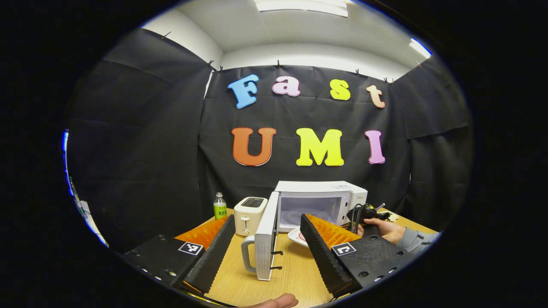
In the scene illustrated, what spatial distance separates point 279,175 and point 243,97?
0.72 m

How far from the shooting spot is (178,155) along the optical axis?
73.1 cm

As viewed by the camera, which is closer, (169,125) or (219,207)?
(219,207)

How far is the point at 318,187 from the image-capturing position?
0.61 m

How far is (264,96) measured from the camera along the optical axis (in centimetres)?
95.9

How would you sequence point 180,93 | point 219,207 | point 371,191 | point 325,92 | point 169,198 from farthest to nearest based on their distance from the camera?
point 325,92, point 371,191, point 180,93, point 169,198, point 219,207

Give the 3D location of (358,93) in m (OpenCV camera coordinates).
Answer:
(0.744, -0.615, 0.901)

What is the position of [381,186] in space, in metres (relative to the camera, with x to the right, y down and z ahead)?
(0.872, 0.279, 0.815)

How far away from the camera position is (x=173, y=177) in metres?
0.69

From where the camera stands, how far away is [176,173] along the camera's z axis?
707 millimetres

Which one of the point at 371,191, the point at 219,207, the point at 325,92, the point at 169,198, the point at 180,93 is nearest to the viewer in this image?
the point at 219,207

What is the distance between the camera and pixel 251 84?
0.96 m

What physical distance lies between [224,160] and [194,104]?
53.3 cm

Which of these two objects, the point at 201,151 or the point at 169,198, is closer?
the point at 169,198

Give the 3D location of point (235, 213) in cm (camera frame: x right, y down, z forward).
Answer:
(-15.0, 26.4, 49.3)

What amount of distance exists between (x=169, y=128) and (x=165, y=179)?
14.19 inches

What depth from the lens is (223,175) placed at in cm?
90.6

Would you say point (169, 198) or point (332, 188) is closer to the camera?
point (332, 188)

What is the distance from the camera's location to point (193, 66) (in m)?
0.72

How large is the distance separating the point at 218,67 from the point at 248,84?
45.3cm

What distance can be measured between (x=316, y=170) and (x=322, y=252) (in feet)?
2.81

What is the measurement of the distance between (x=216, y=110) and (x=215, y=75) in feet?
1.42

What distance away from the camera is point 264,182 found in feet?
2.94
